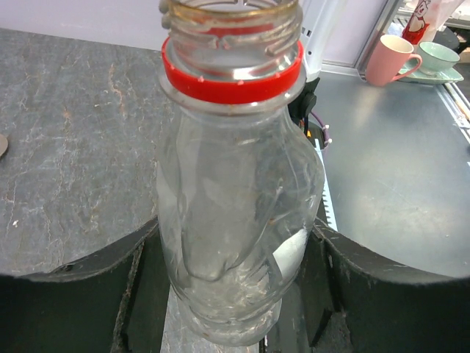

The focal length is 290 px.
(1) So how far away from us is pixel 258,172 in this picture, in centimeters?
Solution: 7.8 centimeters
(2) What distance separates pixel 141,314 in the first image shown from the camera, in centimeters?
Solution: 9.3 centimeters
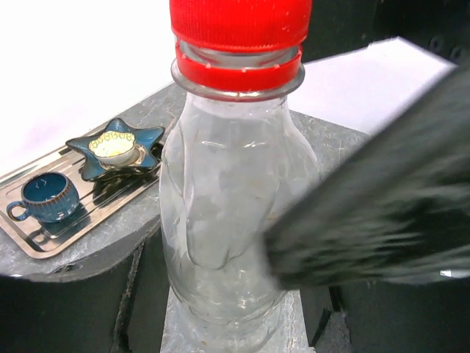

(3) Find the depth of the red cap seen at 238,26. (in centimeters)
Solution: 5.2 centimeters
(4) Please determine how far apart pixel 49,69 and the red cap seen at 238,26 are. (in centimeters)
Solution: 74.0 centimeters
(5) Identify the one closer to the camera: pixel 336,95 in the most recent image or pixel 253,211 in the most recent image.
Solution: pixel 253,211 in the most recent image
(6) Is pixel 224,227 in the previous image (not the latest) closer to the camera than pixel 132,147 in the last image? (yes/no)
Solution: yes
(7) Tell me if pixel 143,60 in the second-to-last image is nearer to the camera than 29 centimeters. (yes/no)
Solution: no
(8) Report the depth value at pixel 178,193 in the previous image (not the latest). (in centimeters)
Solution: 8.4 centimeters
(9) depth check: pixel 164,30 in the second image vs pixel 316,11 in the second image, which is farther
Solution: pixel 164,30 in the second image
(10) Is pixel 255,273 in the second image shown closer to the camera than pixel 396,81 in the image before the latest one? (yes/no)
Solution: yes
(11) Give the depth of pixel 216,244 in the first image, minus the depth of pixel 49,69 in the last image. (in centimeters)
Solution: -54.1 centimeters
